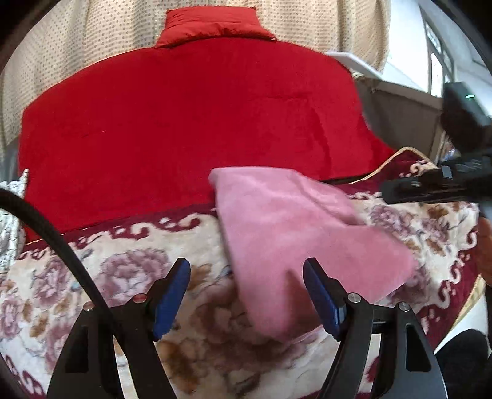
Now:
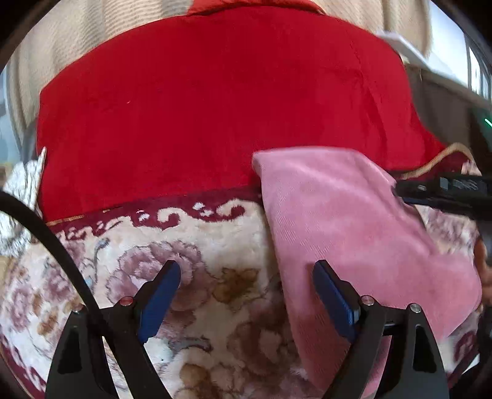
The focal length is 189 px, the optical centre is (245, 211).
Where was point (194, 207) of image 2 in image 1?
[160, 221]
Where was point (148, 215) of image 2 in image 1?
[123, 230]
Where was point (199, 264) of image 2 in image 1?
[166, 264]
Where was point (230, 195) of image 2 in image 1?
[189, 210]
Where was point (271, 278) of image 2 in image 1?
[222, 269]
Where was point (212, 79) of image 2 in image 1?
[174, 110]
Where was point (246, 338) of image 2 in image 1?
[205, 315]
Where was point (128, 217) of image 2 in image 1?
[107, 232]
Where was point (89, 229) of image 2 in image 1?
[73, 243]
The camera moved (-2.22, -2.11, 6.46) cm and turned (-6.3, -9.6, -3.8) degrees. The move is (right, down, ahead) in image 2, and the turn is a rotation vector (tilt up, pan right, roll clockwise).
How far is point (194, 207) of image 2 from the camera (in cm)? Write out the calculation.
Same point in image 1: (160, 221)
Lens distortion: too large to triangulate
Depth ≈ 29.3 cm
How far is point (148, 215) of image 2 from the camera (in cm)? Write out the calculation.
Same point in image 1: (123, 230)
Lens distortion: too large to triangulate
Depth ≈ 27.9 cm
